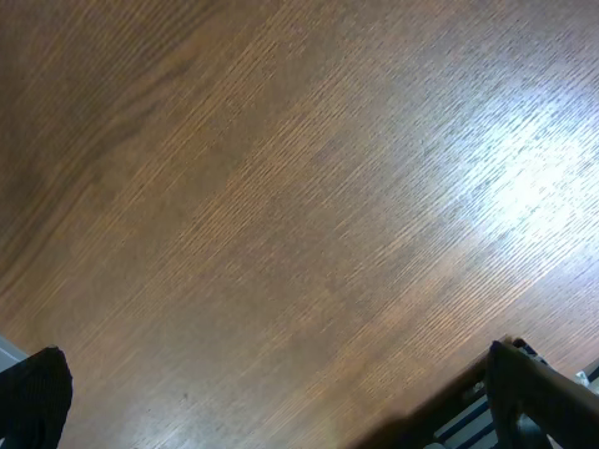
<question>Looking from the camera, how much further away is the spot at (577, 366) than the spot at (53, 132)? Tell me briefly.</question>
<answer>Roughly 8.9 centimetres.</answer>
<question>Estimate how far from the lens the spot at (563, 165) is. Tell me briefly.</question>
<answer>Around 29.1 centimetres.</answer>
<question>Give me the depth of the spot at (478, 213). Tell me briefly.</question>
<answer>Roughly 29.8 centimetres from the viewpoint.</answer>
<question>What distance is the spot at (587, 336) from the camera at? Tell me briefly.</question>
<answer>The depth is 33.7 centimetres.</answer>
<question>Estimate the camera's range to the spot at (578, 347). Tell me briefly.</question>
<answer>It's 34.0 centimetres away.</answer>
